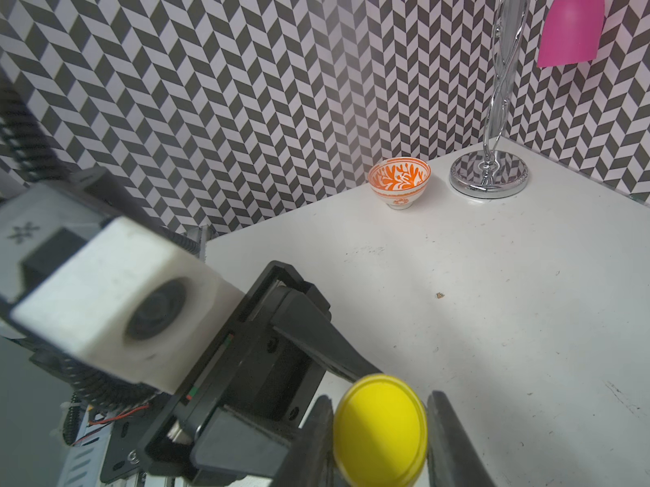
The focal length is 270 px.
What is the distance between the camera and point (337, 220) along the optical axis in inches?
20.78

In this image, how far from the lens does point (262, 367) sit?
14.3 cm

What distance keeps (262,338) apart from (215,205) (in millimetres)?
500

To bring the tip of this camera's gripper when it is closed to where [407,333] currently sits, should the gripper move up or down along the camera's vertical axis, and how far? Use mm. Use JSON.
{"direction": "down", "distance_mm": 52}

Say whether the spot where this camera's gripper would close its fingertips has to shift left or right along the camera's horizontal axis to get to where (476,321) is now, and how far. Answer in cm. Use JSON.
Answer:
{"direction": "right", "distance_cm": 17.6}

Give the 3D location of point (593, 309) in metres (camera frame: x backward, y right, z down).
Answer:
(-0.288, 0.334, 0.076)

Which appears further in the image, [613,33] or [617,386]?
[613,33]

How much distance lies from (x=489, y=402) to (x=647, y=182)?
44.0cm

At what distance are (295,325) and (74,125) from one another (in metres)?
0.534

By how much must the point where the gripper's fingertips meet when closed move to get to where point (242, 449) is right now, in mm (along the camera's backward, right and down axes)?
(-27, -50, 27)

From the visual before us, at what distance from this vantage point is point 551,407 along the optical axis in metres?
0.232

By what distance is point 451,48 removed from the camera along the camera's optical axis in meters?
0.532

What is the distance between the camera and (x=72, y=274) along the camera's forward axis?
76mm

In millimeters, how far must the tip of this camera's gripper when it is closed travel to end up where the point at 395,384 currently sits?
13

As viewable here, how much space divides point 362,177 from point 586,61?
0.424m

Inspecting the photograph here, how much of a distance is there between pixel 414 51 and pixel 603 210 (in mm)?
435

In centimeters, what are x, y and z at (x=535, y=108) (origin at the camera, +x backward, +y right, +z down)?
(-52.9, 44.9, -27.2)

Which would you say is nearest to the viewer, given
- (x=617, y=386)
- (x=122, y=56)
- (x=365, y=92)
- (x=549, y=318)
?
(x=617, y=386)

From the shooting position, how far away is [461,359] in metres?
0.286

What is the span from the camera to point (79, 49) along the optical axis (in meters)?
0.436

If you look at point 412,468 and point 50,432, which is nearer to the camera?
point 412,468

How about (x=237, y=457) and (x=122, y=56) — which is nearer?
(x=237, y=457)

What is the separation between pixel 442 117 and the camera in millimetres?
605

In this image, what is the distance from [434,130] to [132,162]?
1.966 feet

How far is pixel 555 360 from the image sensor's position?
259 millimetres

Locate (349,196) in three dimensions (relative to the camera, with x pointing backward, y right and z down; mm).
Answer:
(-574, 59, -91)

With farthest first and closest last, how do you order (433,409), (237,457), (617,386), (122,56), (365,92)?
1. (365,92)
2. (122,56)
3. (617,386)
4. (237,457)
5. (433,409)
